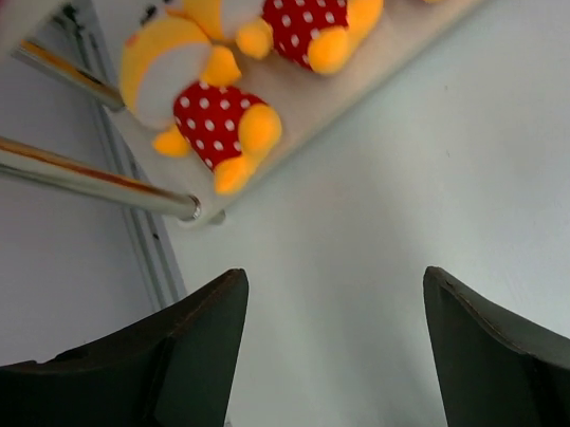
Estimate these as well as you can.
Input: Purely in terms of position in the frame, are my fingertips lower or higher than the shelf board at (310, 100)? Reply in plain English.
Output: In the frame, the fingertips appear lower than the shelf board at (310, 100).
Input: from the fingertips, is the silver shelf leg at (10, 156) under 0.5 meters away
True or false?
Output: True
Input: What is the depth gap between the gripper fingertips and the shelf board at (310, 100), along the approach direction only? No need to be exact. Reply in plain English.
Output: The forward offset of the shelf board at (310, 100) from the gripper's fingertips along the gripper's pointing direction is 12 inches.
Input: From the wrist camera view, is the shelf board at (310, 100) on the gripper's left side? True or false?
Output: True
